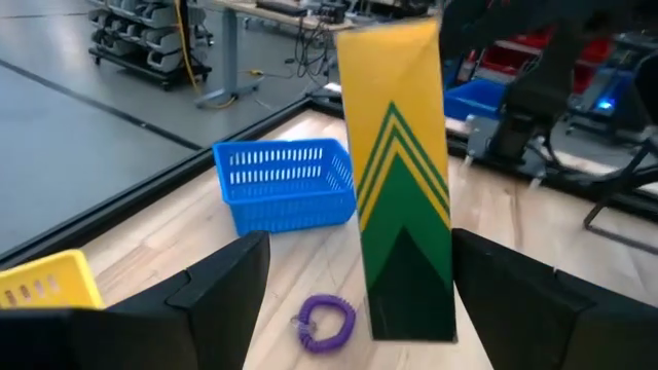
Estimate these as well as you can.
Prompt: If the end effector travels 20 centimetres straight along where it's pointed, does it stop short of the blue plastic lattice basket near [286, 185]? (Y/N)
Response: Y.

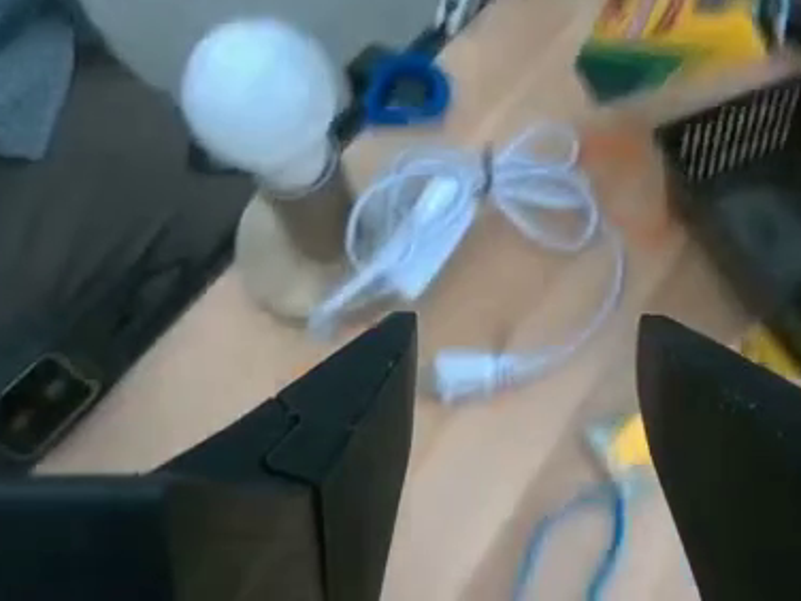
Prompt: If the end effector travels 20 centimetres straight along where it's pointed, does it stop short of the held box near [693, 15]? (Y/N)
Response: Y.

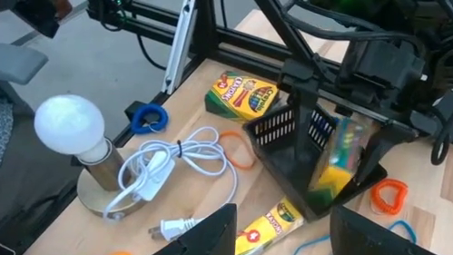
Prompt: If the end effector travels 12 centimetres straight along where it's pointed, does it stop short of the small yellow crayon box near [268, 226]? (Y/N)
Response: Y.

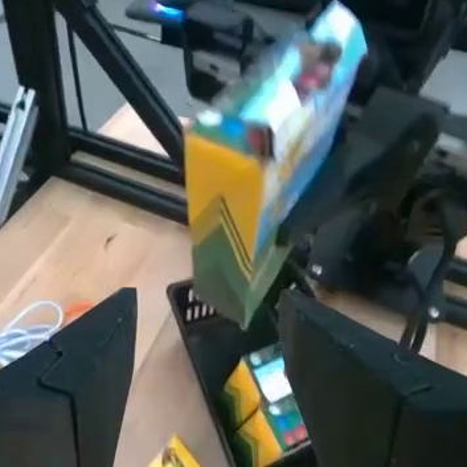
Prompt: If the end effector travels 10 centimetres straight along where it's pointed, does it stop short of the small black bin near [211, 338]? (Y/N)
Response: Y.

